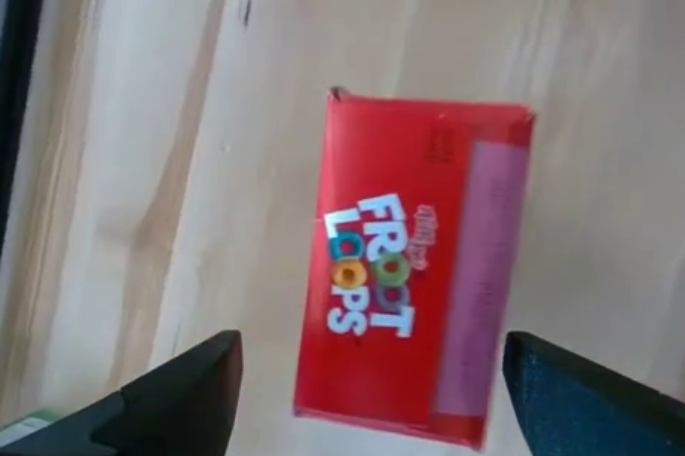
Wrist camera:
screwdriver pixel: No screwdriver in view
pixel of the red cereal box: [410, 268]
